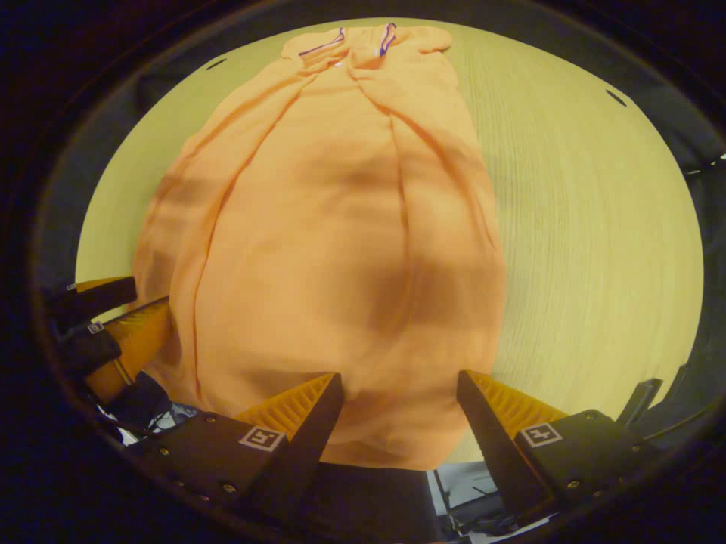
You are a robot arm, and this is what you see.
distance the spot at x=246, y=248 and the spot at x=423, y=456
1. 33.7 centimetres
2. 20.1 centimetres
2
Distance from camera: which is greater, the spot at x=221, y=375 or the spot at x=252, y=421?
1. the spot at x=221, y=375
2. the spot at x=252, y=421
1
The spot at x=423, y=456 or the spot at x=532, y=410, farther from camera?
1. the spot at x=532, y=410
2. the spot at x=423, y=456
2
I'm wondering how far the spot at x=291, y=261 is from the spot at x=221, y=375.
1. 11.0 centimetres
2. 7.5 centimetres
1
